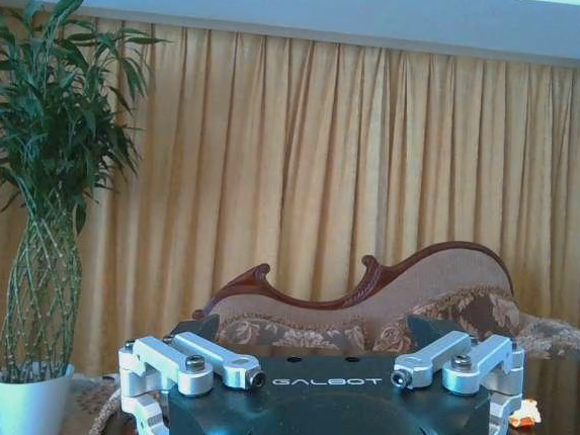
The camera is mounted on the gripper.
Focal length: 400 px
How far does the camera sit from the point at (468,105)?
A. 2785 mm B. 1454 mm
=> A.
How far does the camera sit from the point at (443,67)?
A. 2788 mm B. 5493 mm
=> A.
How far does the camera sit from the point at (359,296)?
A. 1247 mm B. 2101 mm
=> B.
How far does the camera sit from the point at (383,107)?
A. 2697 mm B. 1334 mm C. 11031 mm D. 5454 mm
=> A.
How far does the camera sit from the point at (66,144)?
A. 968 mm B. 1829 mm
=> B.
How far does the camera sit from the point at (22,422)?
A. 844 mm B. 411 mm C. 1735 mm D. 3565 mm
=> C.
